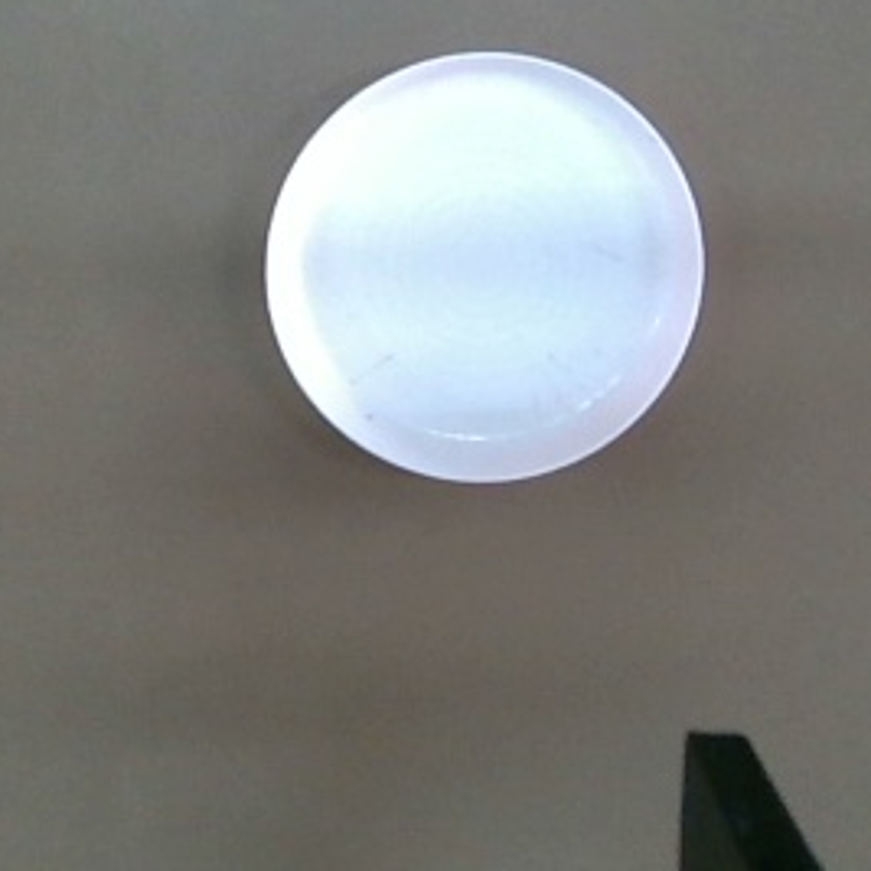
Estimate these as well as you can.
The empty pale pink plate at x=484, y=265 width? Answer in a sentence.
=> The span of the empty pale pink plate at x=484, y=265 from edge to edge is 18.4 centimeters.
